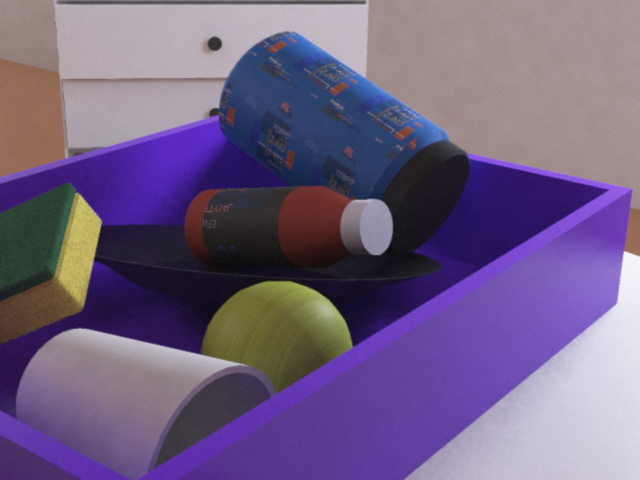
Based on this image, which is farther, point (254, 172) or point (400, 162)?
point (254, 172)

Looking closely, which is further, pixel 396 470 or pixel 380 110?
pixel 380 110

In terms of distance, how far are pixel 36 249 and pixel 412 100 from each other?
317.0cm

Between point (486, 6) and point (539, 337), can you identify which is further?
point (486, 6)

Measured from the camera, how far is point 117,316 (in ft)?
2.01

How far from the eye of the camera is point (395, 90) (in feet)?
11.87

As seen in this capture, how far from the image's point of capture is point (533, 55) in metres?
3.25

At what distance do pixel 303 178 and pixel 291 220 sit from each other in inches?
2.50

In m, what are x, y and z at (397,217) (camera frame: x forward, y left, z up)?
(0.596, -0.044, 0.013)

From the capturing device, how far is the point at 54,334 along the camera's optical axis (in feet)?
1.93

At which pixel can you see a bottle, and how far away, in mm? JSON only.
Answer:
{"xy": [284, 227], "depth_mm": 574}

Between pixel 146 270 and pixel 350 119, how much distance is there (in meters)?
0.17

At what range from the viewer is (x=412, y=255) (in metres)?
0.64

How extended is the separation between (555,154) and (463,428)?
2.89 m

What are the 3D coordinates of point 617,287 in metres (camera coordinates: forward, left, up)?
(0.641, -0.182, -0.029)

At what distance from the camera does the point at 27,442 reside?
0.36 metres

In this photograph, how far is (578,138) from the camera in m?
3.23

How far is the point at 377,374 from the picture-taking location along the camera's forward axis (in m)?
0.43
